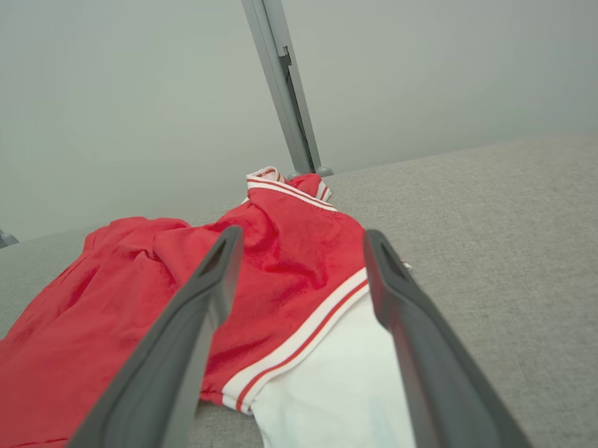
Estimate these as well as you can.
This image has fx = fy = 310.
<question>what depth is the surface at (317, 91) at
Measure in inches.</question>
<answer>24 in</answer>
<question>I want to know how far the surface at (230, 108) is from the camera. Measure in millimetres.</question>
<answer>650 mm</answer>
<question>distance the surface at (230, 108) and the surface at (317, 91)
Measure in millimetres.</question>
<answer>190 mm</answer>
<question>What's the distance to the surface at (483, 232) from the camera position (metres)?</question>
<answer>0.24 m</answer>
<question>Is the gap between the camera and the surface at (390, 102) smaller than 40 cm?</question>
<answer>no</answer>
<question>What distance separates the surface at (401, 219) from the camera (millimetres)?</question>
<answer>283 mm</answer>
